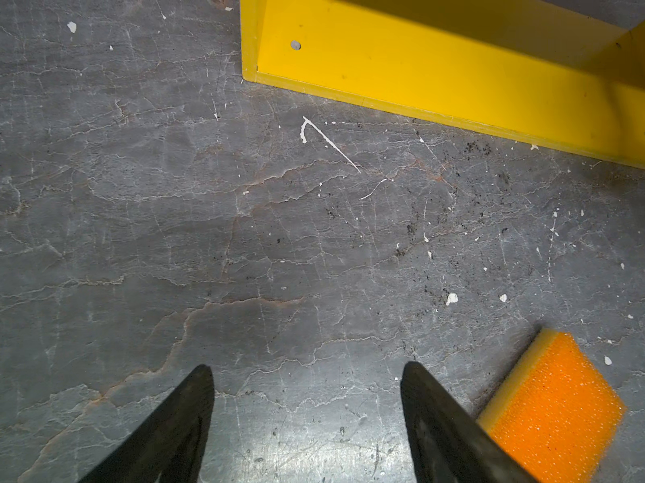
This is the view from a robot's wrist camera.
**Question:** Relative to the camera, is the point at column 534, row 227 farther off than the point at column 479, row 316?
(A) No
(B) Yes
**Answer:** B

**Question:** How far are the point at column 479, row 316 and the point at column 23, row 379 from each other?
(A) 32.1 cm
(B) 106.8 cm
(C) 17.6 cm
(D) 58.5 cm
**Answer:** A

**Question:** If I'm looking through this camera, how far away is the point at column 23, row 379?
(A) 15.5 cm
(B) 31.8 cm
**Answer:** A

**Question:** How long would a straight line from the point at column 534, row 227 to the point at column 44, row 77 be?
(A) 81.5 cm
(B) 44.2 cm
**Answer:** B

